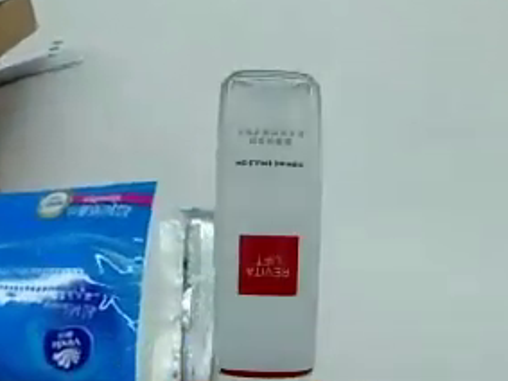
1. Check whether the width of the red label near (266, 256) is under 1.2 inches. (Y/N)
Y
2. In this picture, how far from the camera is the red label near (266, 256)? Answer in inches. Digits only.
3.7
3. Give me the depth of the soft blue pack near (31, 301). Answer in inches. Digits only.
4.9
